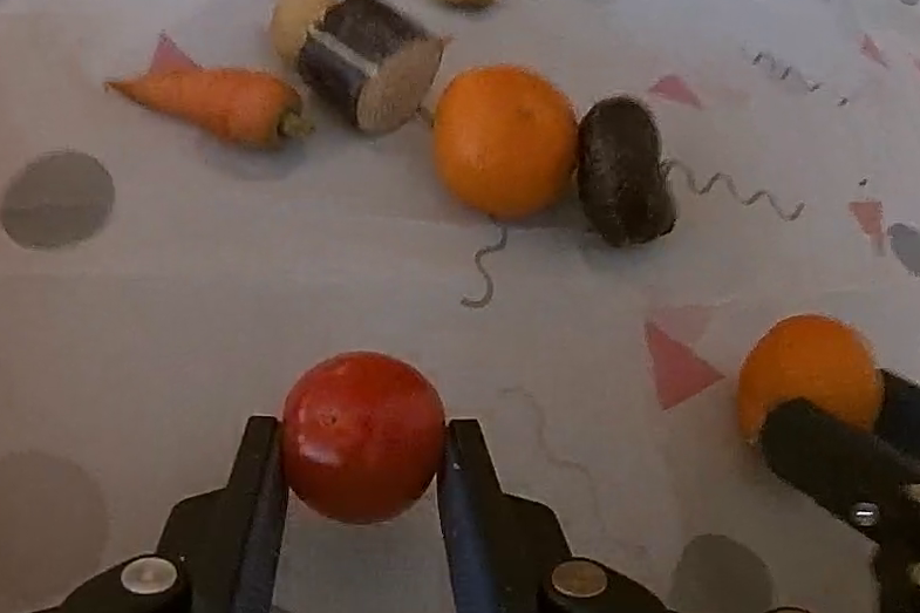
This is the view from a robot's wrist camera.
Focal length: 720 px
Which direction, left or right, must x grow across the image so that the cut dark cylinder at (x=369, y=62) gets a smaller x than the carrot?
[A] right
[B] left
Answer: B
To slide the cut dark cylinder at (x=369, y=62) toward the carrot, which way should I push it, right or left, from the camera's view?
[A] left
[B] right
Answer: A
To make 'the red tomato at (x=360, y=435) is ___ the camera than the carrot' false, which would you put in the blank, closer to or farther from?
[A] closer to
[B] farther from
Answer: B
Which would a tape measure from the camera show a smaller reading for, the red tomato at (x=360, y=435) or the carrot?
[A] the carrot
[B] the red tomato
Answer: B
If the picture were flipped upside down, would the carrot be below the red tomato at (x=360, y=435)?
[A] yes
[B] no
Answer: A
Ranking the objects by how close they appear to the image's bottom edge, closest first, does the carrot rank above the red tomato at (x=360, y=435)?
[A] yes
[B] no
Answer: B
